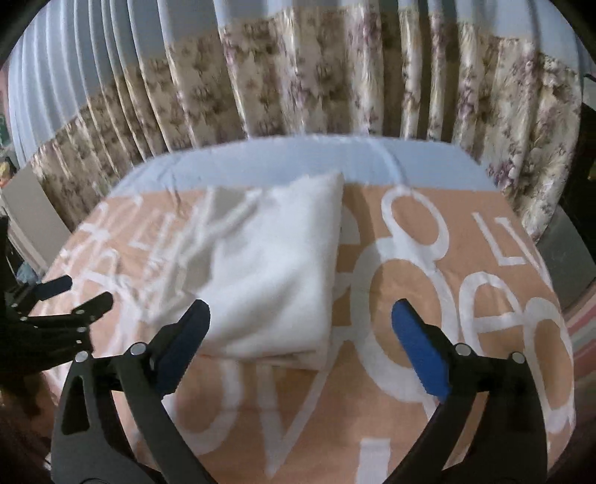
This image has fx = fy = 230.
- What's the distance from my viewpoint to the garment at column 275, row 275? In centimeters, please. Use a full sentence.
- The garment at column 275, row 275 lies at roughly 20.6 cm from the camera.
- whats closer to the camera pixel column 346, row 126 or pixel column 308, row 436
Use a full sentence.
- Of pixel column 346, row 126 and pixel column 308, row 436, the camera is closer to pixel column 308, row 436.
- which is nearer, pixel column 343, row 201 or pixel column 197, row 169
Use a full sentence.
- Looking at pixel column 343, row 201 and pixel column 197, row 169, the camera sits closer to pixel column 343, row 201.
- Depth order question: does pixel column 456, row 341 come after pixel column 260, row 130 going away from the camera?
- no
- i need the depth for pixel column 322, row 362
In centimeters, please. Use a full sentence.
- Pixel column 322, row 362 has a depth from the camera of 17.5 cm.
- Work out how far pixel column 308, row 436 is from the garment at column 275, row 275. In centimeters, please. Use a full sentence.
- Going straight from pixel column 308, row 436 to the garment at column 275, row 275 covers 14.9 cm.
